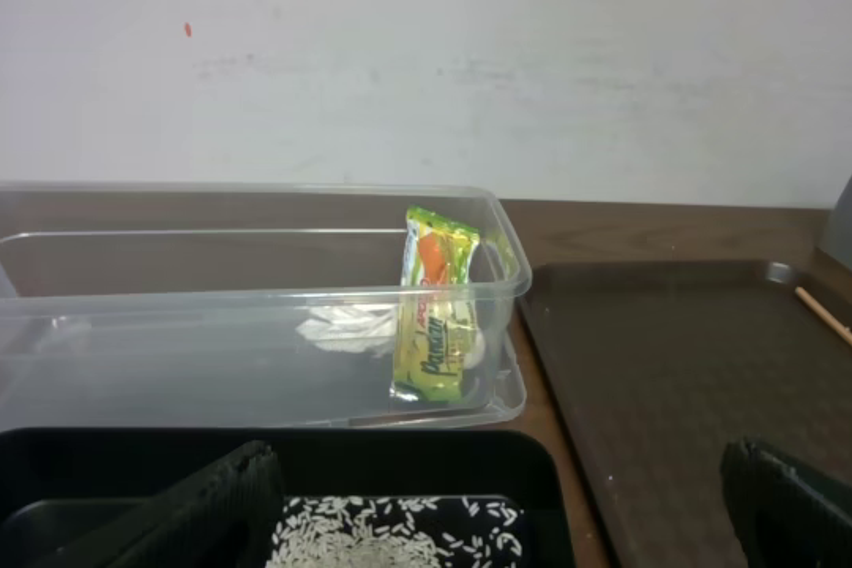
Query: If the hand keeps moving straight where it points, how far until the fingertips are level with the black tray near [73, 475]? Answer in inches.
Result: Roughly 4 in.
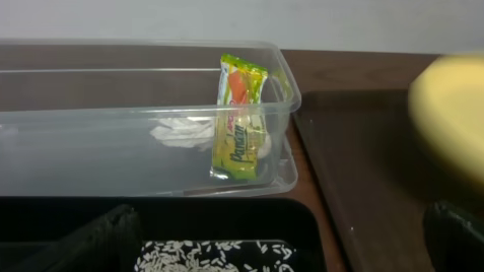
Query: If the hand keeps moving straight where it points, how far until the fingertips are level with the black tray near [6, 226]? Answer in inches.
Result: Roughly 4 in.
